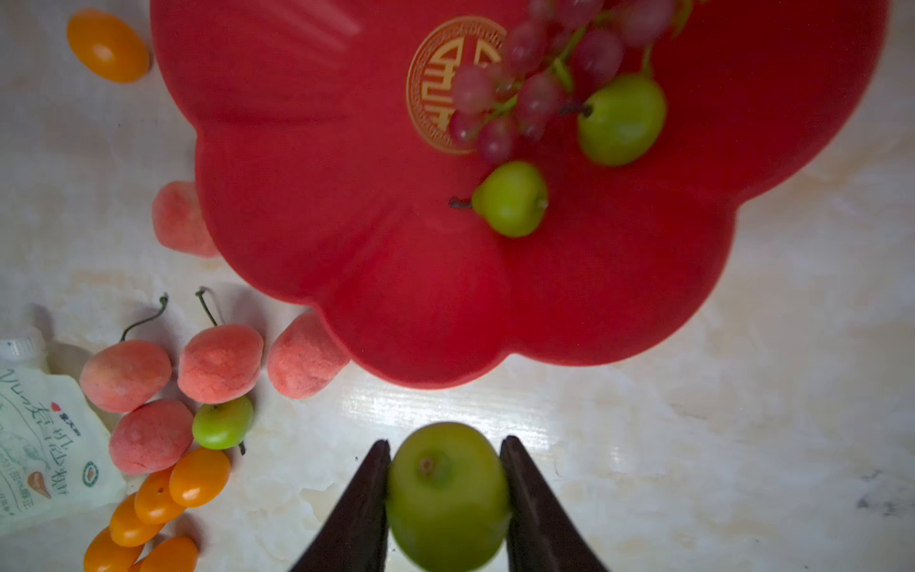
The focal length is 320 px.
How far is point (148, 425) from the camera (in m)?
0.202
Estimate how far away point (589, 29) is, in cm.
12.2
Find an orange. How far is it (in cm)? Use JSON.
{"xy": [157, 509], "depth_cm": 21.2}
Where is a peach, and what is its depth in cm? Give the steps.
Pixel: (306, 360)
Endpoints: (281, 333), (324, 387)
Size in the image = sqrt((324 - 281)**2 + (387 - 333)**2) = 69 px
Real size ~ 3.4 cm
Distance from the camera = focal length * real size / size in the image = 320 * 3.4 / 69 = 15.8 cm
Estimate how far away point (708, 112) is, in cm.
12.0
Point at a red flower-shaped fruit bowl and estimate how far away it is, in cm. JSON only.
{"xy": [310, 86], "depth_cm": 16.8}
